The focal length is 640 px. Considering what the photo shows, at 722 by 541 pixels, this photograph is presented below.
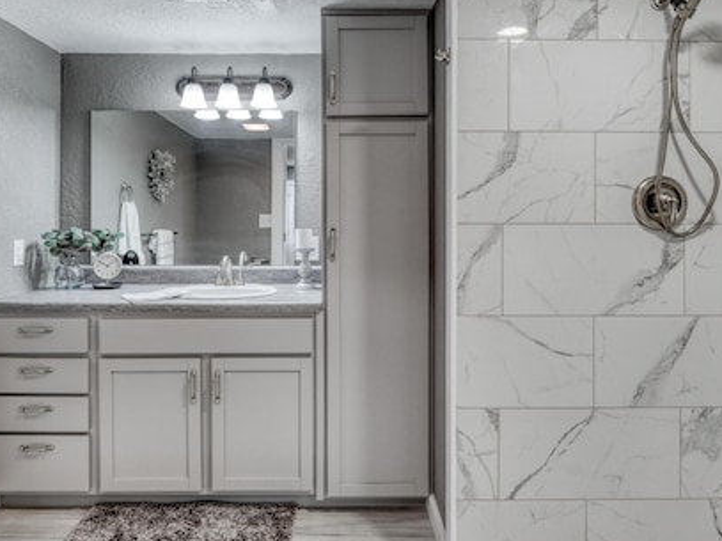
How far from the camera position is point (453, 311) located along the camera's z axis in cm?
219

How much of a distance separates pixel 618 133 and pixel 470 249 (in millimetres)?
625

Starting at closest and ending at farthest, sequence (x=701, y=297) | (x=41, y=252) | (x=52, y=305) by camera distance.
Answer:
1. (x=701, y=297)
2. (x=52, y=305)
3. (x=41, y=252)

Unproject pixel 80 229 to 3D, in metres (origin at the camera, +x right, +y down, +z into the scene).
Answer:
(-1.43, -0.21, 3.23)

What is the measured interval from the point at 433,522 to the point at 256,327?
106 centimetres

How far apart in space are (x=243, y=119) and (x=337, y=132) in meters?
0.83

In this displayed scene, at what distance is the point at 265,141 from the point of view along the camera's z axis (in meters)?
3.30

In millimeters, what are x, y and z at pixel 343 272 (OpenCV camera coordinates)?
(-76, 5, 2718)

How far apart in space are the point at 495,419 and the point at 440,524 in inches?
22.6

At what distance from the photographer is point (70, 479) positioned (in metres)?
2.73

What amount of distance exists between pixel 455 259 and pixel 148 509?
5.66ft

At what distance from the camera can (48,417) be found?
8.90ft

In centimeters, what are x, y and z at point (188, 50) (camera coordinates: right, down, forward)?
(-89, -113, 321)

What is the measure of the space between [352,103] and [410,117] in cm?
25

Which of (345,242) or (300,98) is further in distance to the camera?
(300,98)

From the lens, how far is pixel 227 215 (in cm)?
333

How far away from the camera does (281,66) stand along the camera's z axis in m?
3.29

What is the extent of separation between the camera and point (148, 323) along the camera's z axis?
2.70 meters

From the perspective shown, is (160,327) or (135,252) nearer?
(160,327)

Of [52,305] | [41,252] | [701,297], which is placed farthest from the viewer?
[41,252]

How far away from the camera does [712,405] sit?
2.21 metres

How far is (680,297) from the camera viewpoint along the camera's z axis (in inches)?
86.2
